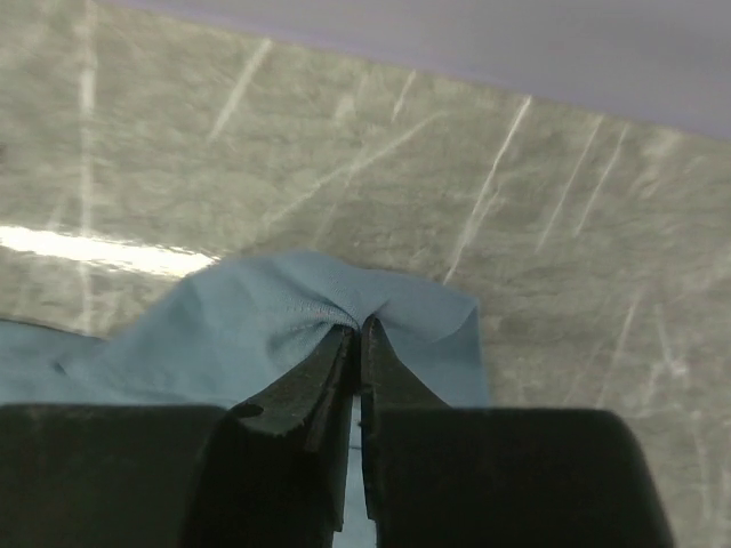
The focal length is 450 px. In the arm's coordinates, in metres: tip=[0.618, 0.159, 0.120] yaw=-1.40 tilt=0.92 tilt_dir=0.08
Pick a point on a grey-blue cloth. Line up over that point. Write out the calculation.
Grey-blue cloth: pixel (242, 320)
Spot straight below the gripper: (348, 312)
Offset right in the picture ≈ -0.055 m
Offset up in the picture ≈ -0.004 m
Picture right, in the arm's axes = (cos(yaw), sin(yaw)) = (cos(-1.40), sin(-1.40)) = (0.170, -0.985)
Picture up, in the arm's axes = (-sin(yaw), cos(yaw)) = (0.985, 0.170)
Move = offset right * picture right + offset up * picture up = -0.055 * (0.170, -0.985) + (-0.004) * (0.985, 0.170) = (-0.013, 0.053) m
New position = tip + move = (0.618, 0.159) + (-0.013, 0.053) = (0.605, 0.212) m
Distance to move = sqrt((-0.013)^2 + 0.053^2) = 0.055 m
Lined up before the move (within 0.02 m)? 0.055 >= 0.02, so no
